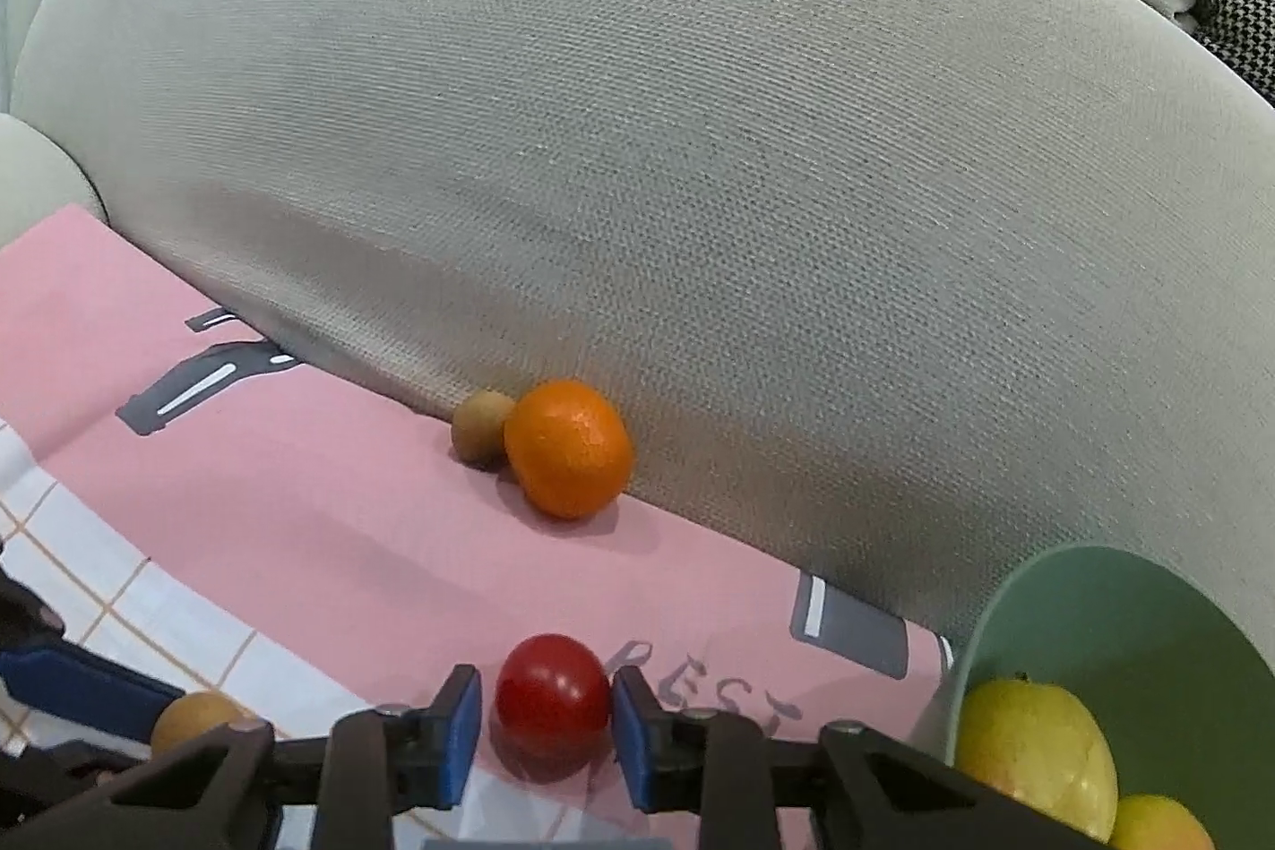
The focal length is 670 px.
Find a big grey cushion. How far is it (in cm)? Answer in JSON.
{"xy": [899, 224], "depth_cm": 17.5}
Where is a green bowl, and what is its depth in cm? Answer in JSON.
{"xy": [1123, 653], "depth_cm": 15.8}
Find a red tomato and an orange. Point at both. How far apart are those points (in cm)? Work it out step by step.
Red tomato: pixel (550, 701), depth ≈ 13.6 cm
Orange: pixel (565, 442), depth ≈ 20.8 cm
Offset across the image ≈ 6.2 cm
Depth offset = 20.8 - 13.6 = 7.2 cm
Distance = √(offset across the image² + depth offset²) = √(6.2² + 7.2²) = 9.5 cm
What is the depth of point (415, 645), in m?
0.184
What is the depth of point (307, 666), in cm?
17.3
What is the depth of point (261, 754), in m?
0.081
